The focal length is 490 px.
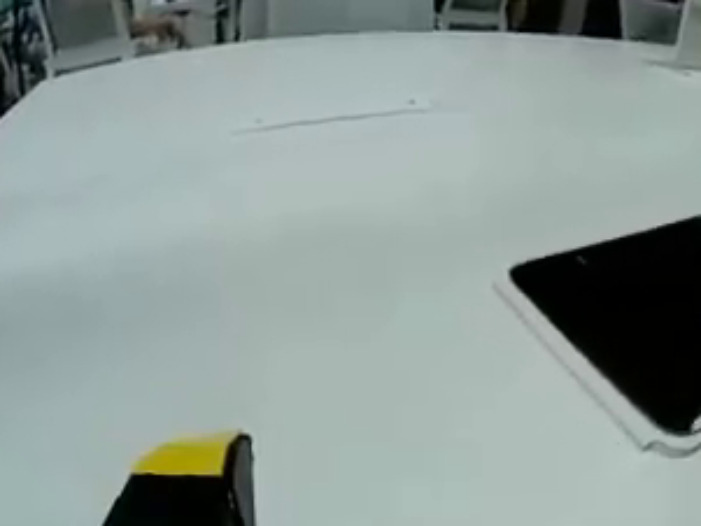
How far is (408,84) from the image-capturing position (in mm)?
725

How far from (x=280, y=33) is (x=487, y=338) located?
41.58 inches

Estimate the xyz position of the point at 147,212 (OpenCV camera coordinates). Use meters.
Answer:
(-0.193, -0.043, 0.431)

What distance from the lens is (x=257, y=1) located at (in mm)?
2188

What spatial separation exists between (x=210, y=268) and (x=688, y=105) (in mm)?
806

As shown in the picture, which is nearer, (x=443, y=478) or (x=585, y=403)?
(x=443, y=478)

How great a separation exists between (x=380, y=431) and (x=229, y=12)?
2848 mm

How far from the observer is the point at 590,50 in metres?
1.064

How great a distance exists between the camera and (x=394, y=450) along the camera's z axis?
217mm

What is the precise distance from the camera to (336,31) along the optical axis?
1.145m

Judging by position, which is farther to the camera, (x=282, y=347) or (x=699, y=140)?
(x=699, y=140)

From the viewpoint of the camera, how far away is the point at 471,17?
3132 mm

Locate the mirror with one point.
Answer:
[636, 310]

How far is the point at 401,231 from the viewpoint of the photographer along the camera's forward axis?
14.75 inches

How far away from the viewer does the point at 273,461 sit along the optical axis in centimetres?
21.7

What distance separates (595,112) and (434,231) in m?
0.419

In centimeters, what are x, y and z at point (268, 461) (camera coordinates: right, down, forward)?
(-4.4, 9.0, 21.8)

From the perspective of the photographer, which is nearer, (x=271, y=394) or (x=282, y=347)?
(x=271, y=394)
